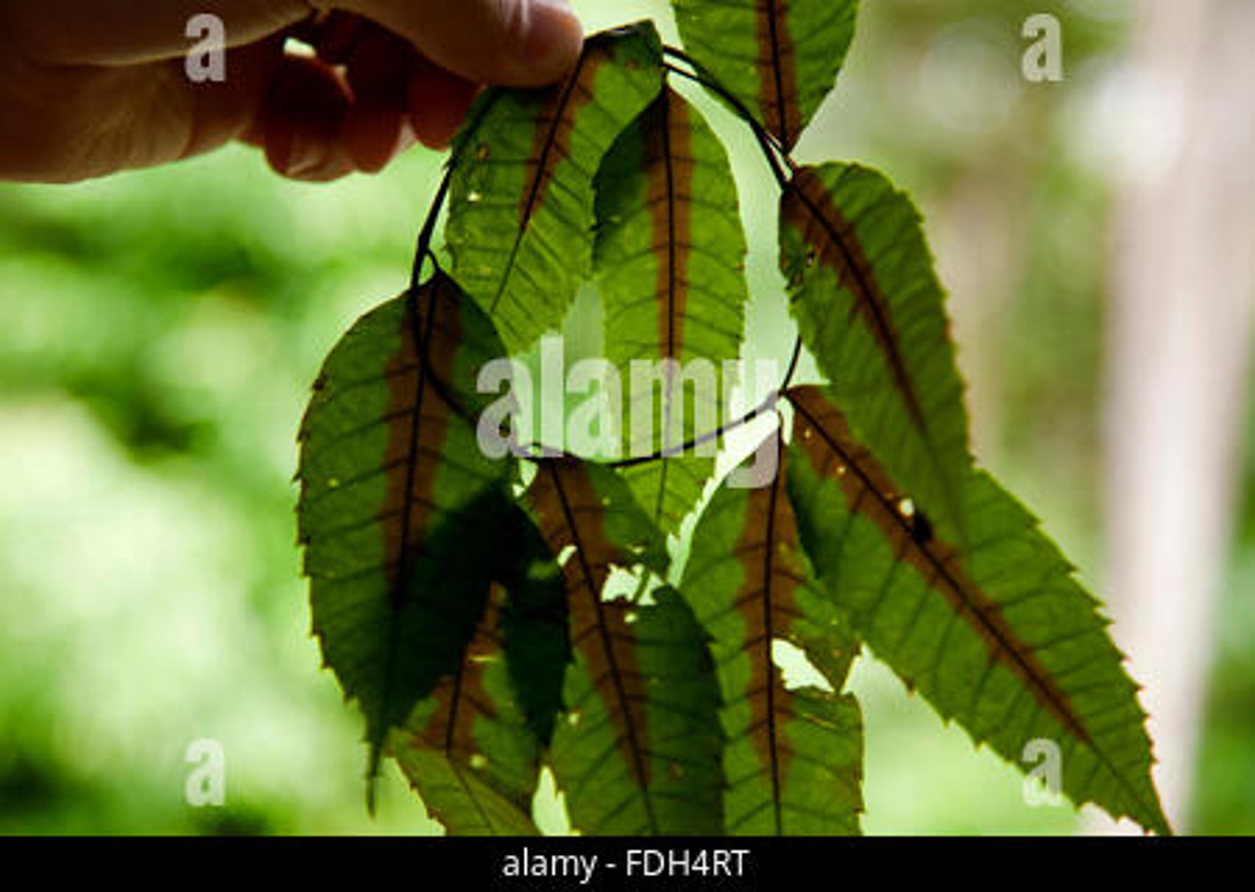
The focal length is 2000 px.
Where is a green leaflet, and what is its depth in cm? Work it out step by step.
Pixel: (400, 503)
Edge pixels: (372, 765), (439, 274)
Apparent size = √((439 - 372)² + (765 - 274)²) = 496 px
True size ≈ 7.8 cm
Depth = focal length × true size / apparent size = 2000 × 7.8 / 496 = 31.5 cm
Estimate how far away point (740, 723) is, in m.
0.335
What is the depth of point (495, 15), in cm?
35.2
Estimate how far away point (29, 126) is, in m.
0.439
